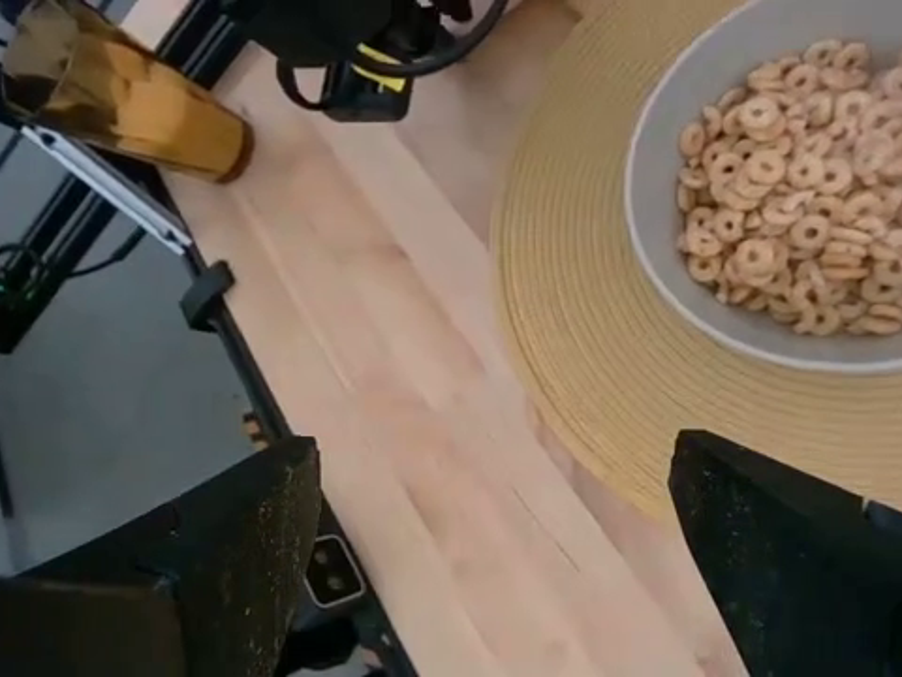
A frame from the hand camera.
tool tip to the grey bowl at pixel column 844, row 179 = 23.2 centimetres
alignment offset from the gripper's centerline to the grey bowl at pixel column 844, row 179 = right by 15.7 centimetres, up by 3.0 centimetres
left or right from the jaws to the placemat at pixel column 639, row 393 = right
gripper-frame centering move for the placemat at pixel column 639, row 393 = right by 9.4 centimetres, down by 8.8 centimetres
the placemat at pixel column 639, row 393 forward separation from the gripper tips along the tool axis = 20.7 centimetres
